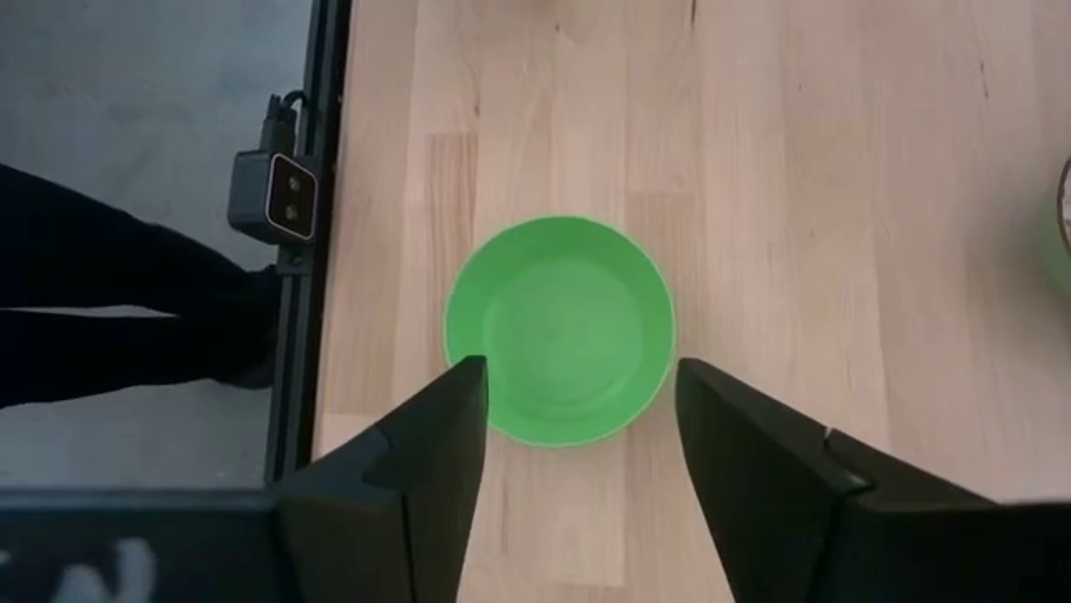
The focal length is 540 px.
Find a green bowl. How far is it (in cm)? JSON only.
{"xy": [559, 304], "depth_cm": 32.5}
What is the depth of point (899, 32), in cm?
32.7
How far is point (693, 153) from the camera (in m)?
0.332
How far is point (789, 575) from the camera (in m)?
0.069
